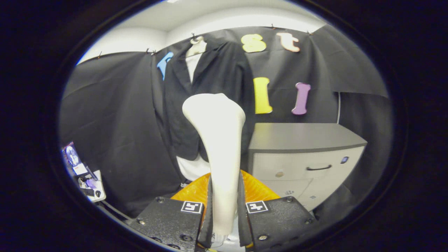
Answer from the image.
Measured in 3D, the distance from the white shirt at x=192, y=66 to the white garment steamer at x=217, y=140 is 18.4 inches.
Measured in 3D, the distance from the black jacket at x=209, y=84 to the grey-topped cabinet at x=304, y=140 is 17.3 inches.
Measured in 3D, the distance from the surface at x=281, y=144 to the surface at x=151, y=76 is 57.2 inches.
